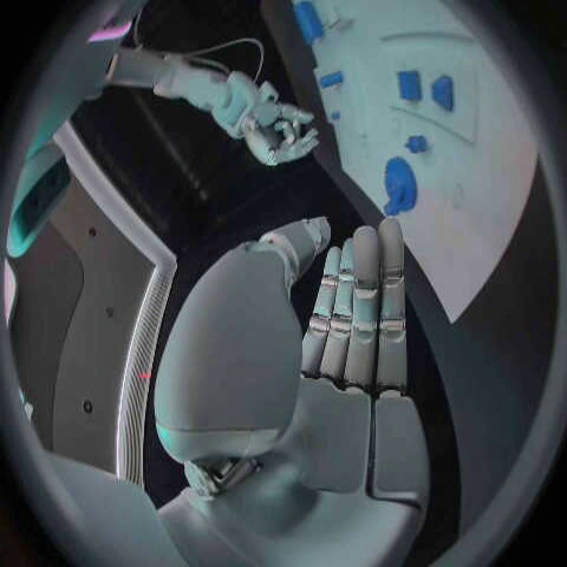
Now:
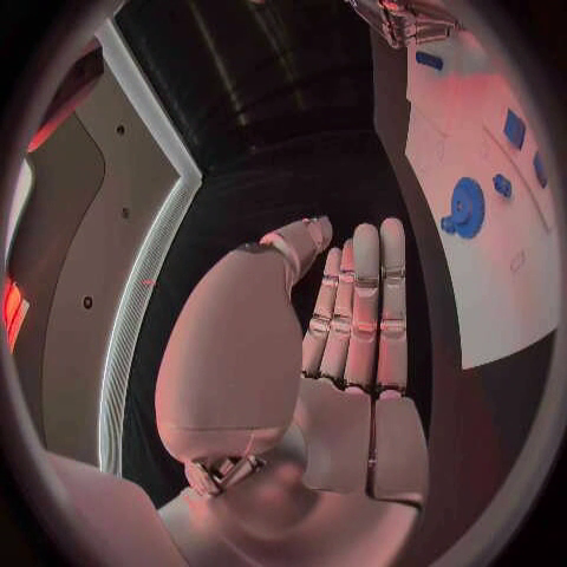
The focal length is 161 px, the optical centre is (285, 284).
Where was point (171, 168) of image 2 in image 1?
[146, 259]
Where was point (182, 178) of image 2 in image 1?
[158, 267]
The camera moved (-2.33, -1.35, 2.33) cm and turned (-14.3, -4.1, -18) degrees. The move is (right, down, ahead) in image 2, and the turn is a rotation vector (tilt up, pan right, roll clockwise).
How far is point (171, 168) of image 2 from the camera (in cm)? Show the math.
Same point in image 1: (146, 259)
Lens distortion: too large to triangulate
Depth by eye ≈ 131.7 cm
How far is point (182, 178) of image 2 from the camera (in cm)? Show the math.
Same point in image 1: (158, 267)
Lens distortion: too large to triangulate
Depth by eye ≈ 141.7 cm
